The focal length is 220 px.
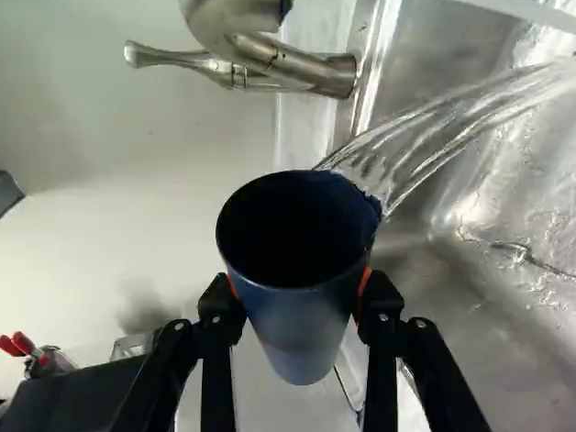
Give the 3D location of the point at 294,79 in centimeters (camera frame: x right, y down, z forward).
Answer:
(0.8, -15.8, 25.9)

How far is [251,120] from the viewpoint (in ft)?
1.341

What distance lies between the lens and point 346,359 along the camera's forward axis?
392 millimetres

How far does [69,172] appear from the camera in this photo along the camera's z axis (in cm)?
37.4

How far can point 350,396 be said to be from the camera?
37.8 cm

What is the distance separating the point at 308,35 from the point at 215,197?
0.328 metres

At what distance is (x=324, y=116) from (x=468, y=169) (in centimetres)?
25.1

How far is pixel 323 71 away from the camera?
26.9 centimetres

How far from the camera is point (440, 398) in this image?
3.23 inches

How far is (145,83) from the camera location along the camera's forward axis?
0.339 metres

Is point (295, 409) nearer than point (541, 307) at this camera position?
No

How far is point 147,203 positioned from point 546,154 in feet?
2.061

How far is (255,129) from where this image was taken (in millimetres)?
419

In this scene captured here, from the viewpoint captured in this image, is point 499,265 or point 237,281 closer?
point 237,281

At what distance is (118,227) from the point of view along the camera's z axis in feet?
1.467

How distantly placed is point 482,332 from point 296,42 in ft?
1.586

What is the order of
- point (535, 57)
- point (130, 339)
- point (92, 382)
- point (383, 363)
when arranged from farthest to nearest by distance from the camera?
1. point (130, 339)
2. point (92, 382)
3. point (535, 57)
4. point (383, 363)

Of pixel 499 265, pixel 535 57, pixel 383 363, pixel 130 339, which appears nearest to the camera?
pixel 383 363

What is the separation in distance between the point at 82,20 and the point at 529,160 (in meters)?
0.608

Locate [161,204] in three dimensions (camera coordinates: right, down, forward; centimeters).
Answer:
(-25.1, -2.1, 44.9)

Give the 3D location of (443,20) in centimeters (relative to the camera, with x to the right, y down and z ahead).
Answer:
(17.1, -21.6, 23.4)

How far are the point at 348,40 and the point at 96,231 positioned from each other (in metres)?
0.546

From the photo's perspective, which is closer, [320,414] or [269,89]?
[269,89]
